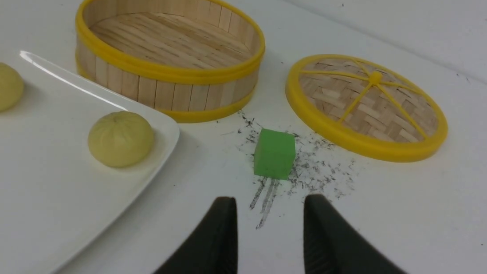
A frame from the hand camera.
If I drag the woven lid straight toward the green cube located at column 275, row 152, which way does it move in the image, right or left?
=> left
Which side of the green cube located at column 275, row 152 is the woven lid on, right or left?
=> right
